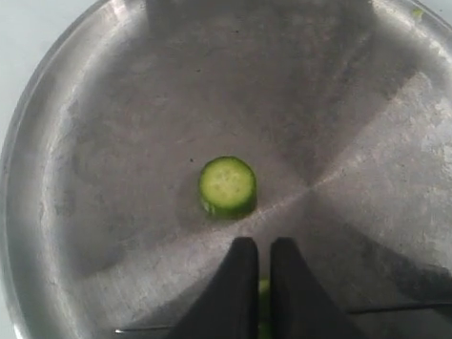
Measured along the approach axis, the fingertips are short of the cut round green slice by 83 millimeters.
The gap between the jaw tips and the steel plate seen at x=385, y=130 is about 154 millimeters.
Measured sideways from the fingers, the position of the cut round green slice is 15 millimeters left.
